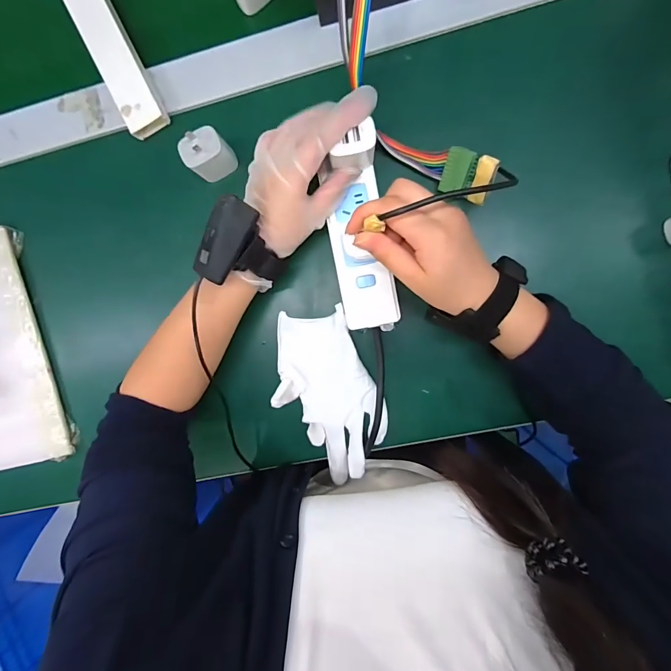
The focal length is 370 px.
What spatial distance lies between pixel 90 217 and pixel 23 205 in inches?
2.83

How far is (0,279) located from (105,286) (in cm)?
10.4

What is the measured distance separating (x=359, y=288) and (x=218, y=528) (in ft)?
0.79

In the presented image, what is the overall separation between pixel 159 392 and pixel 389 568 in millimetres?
238

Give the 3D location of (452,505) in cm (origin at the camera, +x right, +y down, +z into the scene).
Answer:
(9.3, 13.6, 29.2)

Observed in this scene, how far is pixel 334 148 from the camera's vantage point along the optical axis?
303mm

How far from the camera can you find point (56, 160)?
15.56 inches

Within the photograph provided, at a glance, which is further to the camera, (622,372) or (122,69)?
(122,69)

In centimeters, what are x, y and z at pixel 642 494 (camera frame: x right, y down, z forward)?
(23.1, 12.0, 27.6)

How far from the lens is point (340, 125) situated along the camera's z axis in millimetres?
293

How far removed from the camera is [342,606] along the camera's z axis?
0.737 ft

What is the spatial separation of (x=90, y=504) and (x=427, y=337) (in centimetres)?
33.0

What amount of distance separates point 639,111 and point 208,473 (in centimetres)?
58.8

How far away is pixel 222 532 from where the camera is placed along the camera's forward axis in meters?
0.28

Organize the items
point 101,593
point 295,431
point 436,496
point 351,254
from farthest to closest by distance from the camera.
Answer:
point 295,431 → point 351,254 → point 436,496 → point 101,593

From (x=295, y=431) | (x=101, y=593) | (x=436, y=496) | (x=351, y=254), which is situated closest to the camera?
(x=101, y=593)

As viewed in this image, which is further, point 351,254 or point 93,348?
point 93,348

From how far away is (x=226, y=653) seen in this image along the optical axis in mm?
199

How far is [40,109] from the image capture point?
39.6 cm

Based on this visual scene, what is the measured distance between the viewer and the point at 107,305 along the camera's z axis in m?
0.43

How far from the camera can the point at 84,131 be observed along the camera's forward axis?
0.40 m

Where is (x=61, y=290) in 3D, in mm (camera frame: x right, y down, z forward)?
(-319, -53, 426)
